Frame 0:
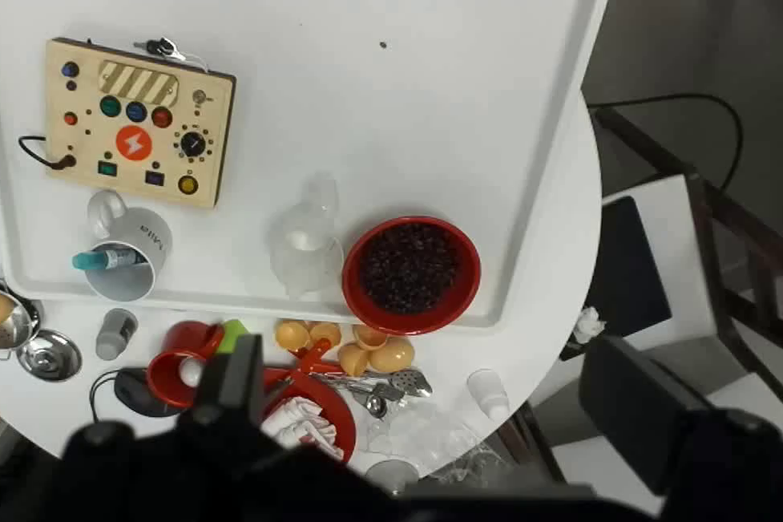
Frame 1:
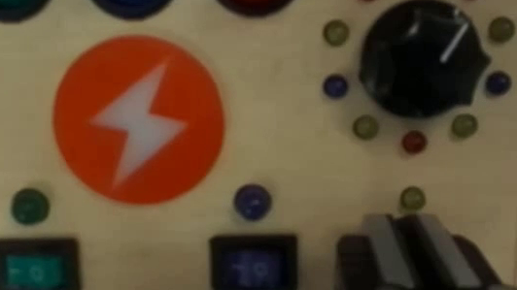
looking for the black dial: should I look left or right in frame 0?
left

